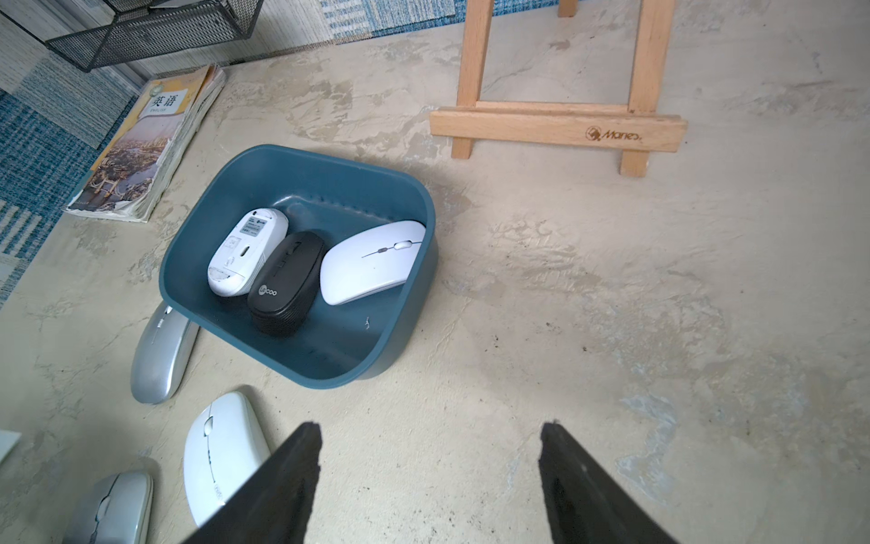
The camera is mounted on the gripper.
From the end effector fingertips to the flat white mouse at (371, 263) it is 191 mm.
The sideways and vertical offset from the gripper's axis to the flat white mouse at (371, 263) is 54 mm to the left and 28 mm down.
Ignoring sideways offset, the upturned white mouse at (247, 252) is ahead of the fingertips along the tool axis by 216 mm.
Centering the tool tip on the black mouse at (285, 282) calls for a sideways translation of 136 mm to the left.
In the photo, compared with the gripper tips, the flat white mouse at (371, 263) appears higher.
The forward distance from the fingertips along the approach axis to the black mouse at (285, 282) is 185 mm.
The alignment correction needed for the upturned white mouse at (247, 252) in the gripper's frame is 185 mm to the left and 34 mm down.
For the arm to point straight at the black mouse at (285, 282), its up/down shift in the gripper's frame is 48 mm down.
